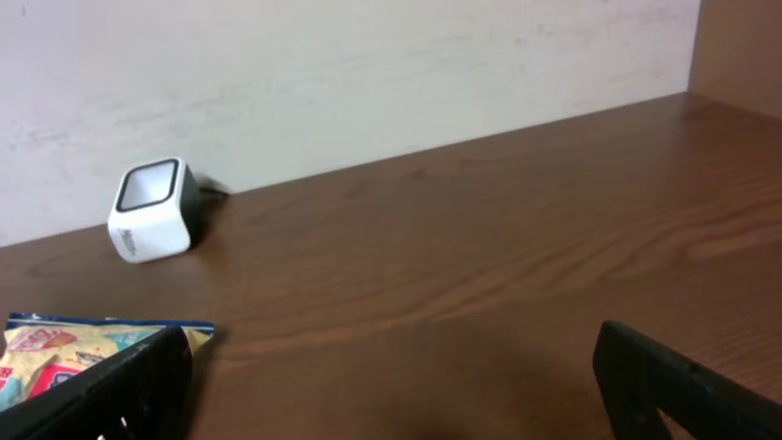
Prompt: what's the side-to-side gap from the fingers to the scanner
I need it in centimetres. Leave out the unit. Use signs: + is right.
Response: -26.6

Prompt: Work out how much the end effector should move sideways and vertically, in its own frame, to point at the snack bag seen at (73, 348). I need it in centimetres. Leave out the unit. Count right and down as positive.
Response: (-20.9, 11.6)

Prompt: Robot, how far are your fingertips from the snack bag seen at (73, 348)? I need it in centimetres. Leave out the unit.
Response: 27.1

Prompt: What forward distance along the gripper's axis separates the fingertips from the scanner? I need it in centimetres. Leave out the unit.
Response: 33.5

